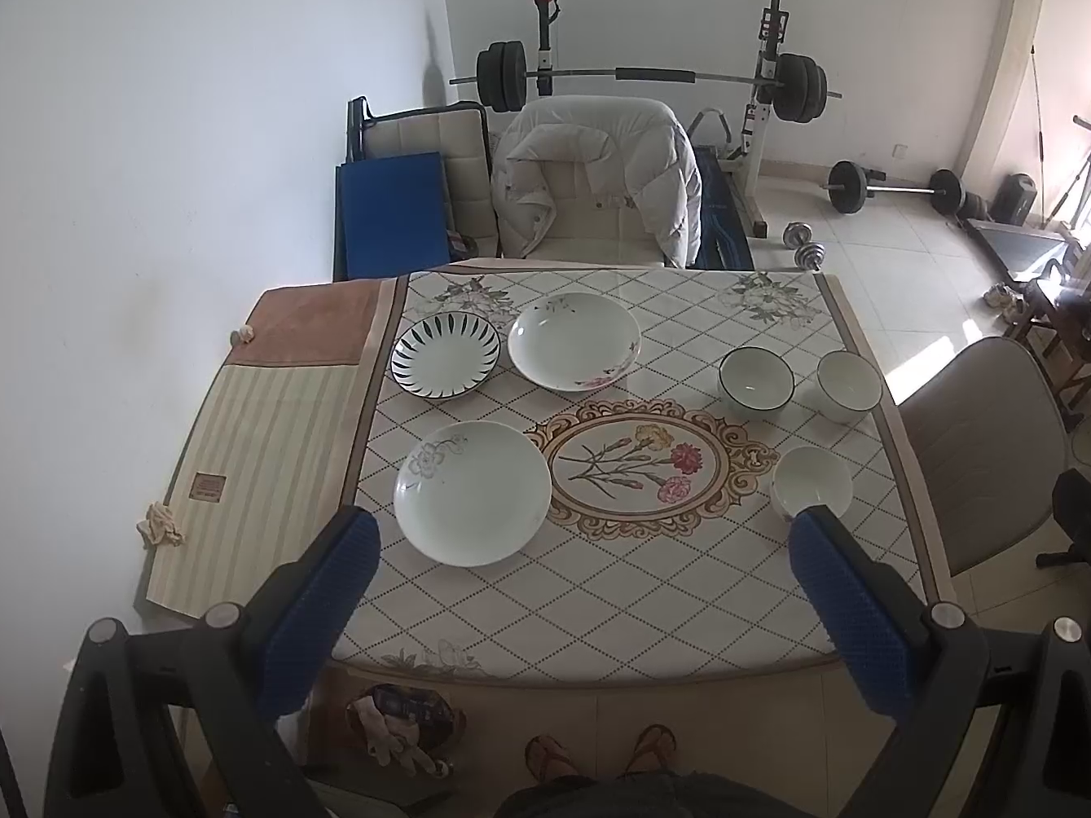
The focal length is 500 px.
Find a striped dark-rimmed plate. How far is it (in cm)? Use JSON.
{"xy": [446, 354], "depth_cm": 74.3}
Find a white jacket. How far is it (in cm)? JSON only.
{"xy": [596, 177], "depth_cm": 127.6}
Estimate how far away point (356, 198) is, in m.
1.176
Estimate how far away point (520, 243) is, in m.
1.385
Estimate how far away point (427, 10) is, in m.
1.605
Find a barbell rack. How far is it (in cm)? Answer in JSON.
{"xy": [653, 75], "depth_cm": 180.1}
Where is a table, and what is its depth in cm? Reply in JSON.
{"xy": [579, 617], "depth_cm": 49.0}
